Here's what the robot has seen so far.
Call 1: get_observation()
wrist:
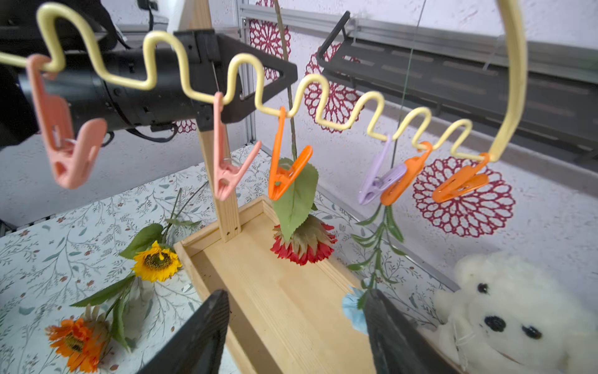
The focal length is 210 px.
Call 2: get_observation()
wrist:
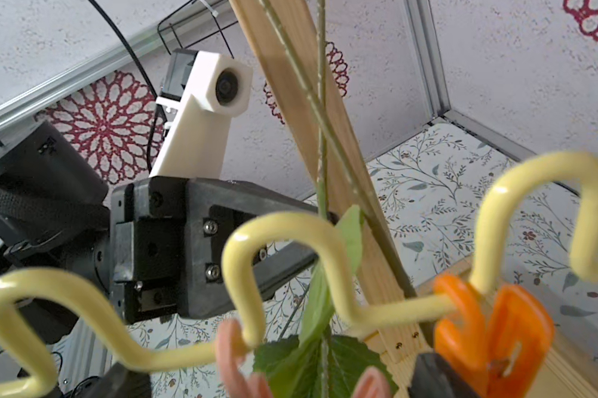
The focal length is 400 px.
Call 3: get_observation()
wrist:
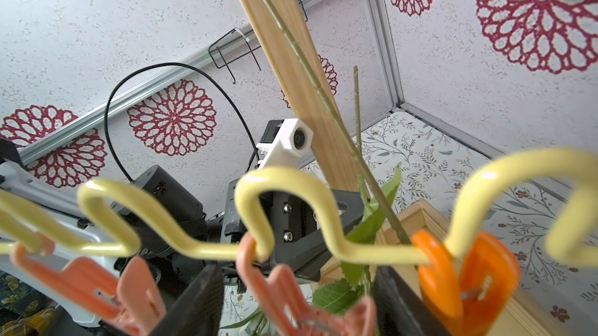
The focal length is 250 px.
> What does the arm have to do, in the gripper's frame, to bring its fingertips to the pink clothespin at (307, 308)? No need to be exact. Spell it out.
Right three millimetres, down six millimetres, back six millimetres
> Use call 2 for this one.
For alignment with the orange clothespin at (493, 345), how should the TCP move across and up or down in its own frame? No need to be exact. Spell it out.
Right forty-seven millimetres, up eleven millimetres
